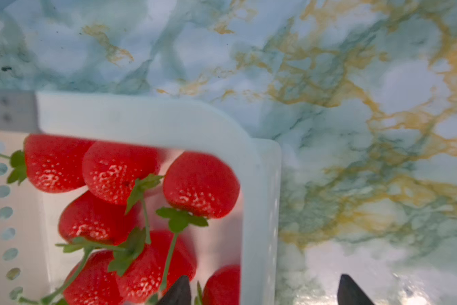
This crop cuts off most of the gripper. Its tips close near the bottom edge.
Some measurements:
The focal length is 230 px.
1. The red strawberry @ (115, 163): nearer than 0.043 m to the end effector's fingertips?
no
